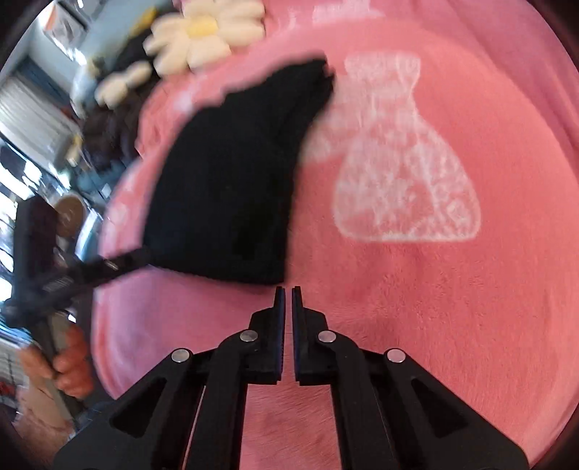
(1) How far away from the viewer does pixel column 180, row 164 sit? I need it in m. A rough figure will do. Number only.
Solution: 0.22
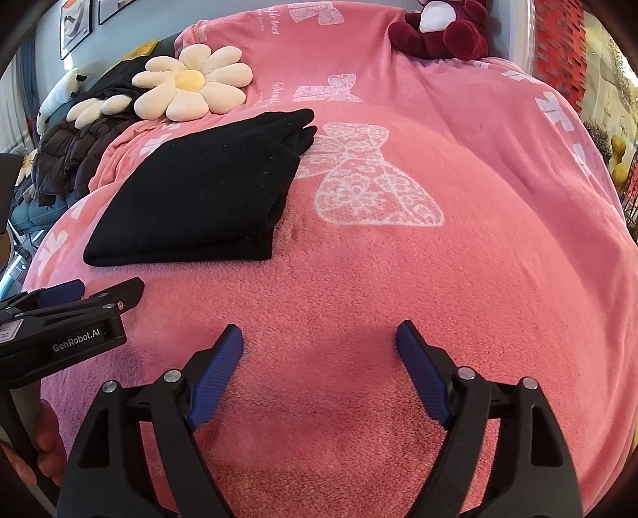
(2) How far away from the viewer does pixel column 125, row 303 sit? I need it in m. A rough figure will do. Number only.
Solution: 0.11
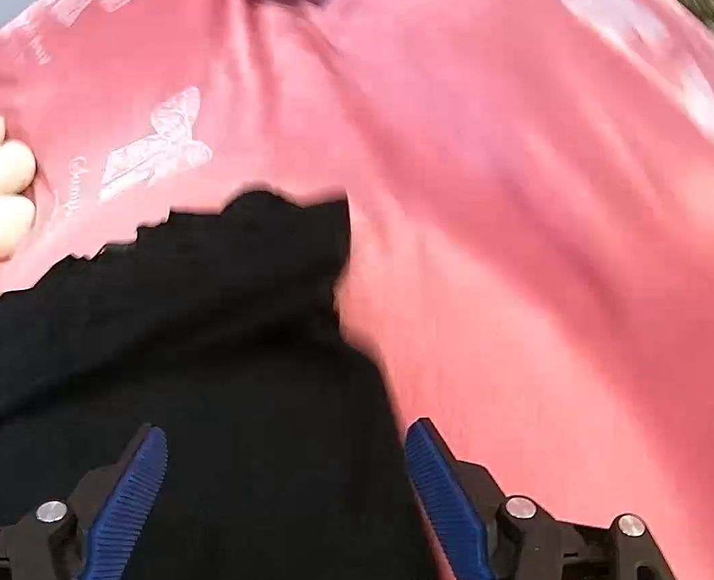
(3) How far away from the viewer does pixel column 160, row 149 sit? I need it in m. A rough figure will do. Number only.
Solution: 0.60
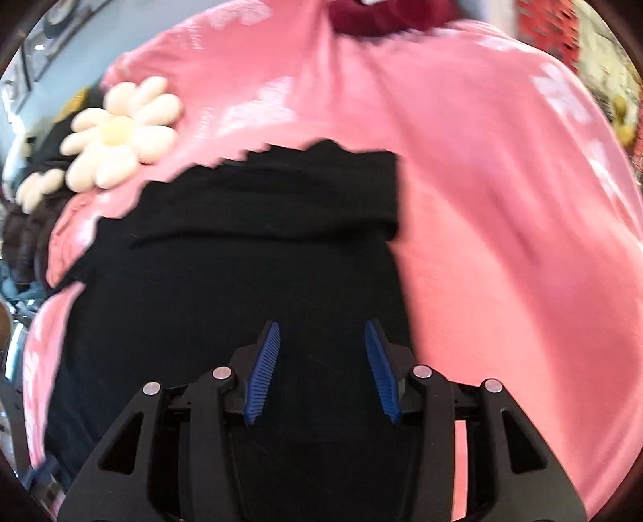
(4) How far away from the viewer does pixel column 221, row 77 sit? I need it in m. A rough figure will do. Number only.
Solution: 0.59
